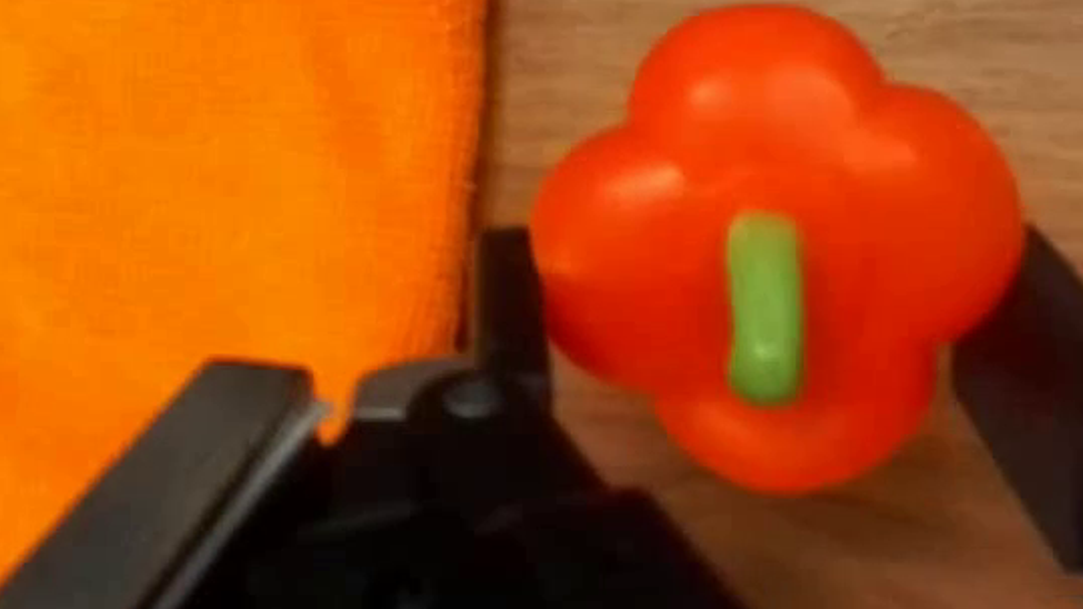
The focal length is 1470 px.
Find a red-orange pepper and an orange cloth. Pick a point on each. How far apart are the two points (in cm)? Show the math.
Red-orange pepper: pixel (778, 228), depth ≈ 14.1 cm
Orange cloth: pixel (73, 147), depth ≈ 24.8 cm
Difference in the image plane ≈ 9.9 cm
Depth difference = 24.8 − 14.1 = 10.7 cm
Distance = √(difference in the image plane² + depth difference²) = √(9.9² + 10.7²) = 14.6 cm
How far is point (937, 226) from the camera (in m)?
0.143
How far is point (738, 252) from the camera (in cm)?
14.0
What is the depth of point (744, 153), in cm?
14.6
